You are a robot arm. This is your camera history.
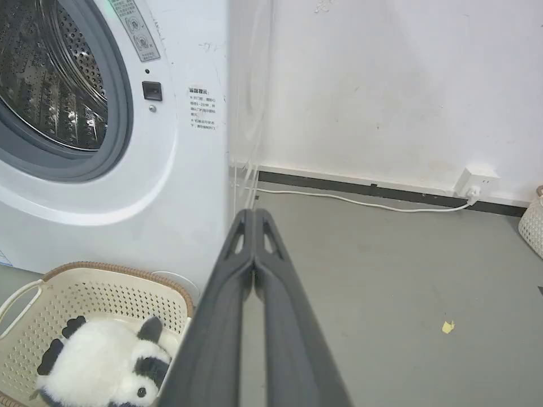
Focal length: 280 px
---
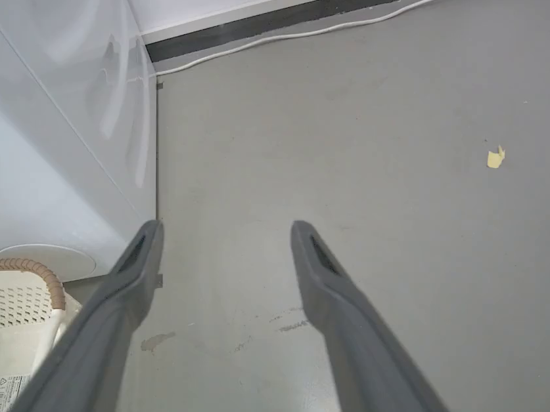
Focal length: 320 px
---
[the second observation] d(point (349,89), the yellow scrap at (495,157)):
248 mm
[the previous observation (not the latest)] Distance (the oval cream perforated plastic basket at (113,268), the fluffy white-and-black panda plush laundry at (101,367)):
166 mm
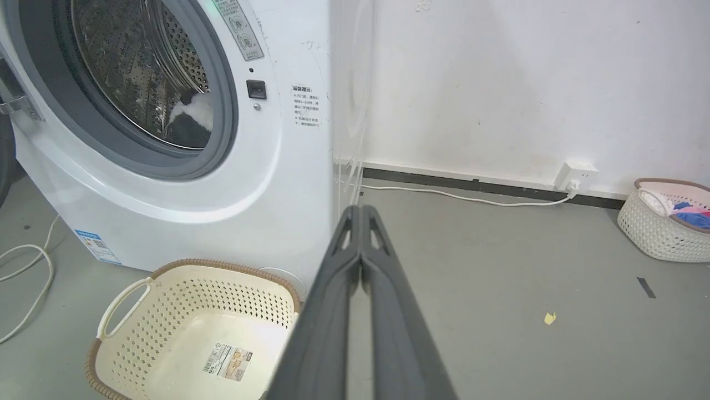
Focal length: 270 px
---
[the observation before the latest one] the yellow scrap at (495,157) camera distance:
509 mm
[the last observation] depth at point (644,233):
755 mm
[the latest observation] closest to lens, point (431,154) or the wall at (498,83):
the wall at (498,83)
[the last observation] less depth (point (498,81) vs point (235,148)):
point (235,148)
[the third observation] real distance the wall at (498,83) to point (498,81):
5 mm
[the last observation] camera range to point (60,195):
509 mm
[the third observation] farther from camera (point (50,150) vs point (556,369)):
point (556,369)
